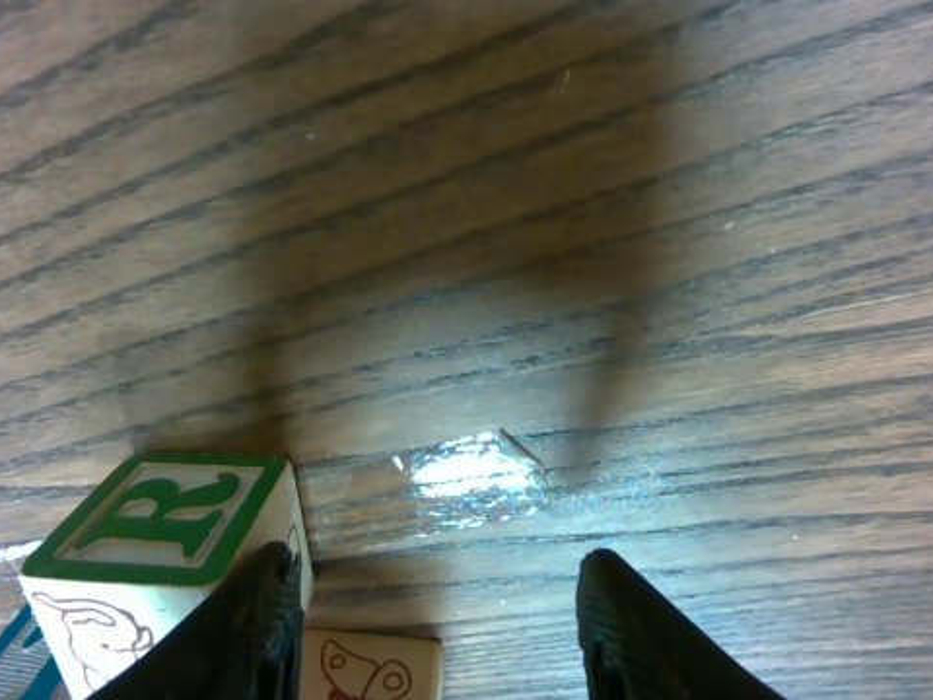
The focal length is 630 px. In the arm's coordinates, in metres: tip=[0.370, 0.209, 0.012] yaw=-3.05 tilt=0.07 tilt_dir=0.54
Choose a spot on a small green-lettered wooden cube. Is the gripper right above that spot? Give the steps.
Small green-lettered wooden cube: at (181, 512)
Spot straight below the gripper: (460, 503)
Error right in the picture ≈ -0.042 m
Error up in the picture ≈ 0.008 m
Picture right, in the arm's axes = (cos(yaw), sin(yaw)) = (cos(-3.05), sin(-3.05)) = (-0.996, -0.091)
Picture up, in the arm's axes = (-sin(yaw), cos(yaw)) = (0.091, -0.996)
Move = error right × picture right + error up × picture up = -0.042 × (-0.996, -0.091) + 0.008 × (0.091, -0.996) = (0.043, -0.004) m
Target = tip + move = (0.370, 0.209) + (0.043, -0.004) = (0.413, 0.205) m
Distance to move = √(0.043² + (-0.004)²) = 0.043 m
Lined up (within 0.02 m)? 0.043 ≥ 0.02, so no
